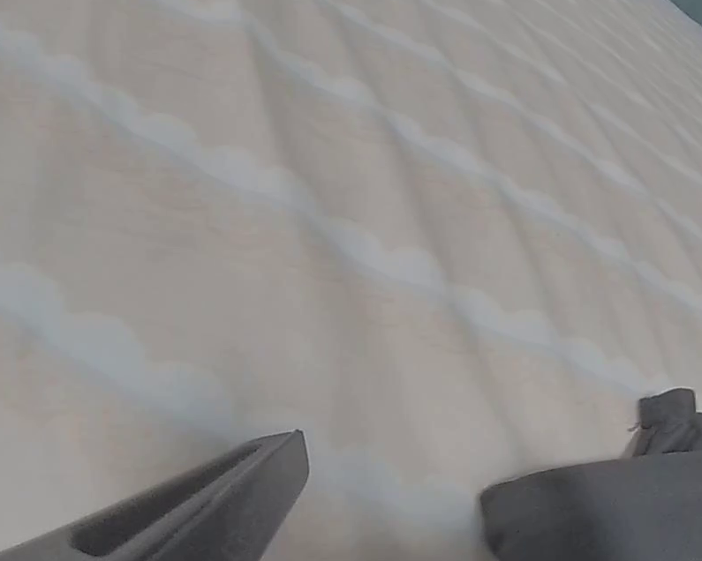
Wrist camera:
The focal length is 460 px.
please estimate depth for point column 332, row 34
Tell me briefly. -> In camera coordinates, point column 332, row 34 has a depth of 23.6 cm.
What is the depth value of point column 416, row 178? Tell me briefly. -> Point column 416, row 178 appears at a camera distance of 20.3 cm.
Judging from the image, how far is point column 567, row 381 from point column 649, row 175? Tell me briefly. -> The distance of point column 567, row 381 from point column 649, row 175 is about 21.1 cm.
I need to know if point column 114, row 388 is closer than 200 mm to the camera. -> yes
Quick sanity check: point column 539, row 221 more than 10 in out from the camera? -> no
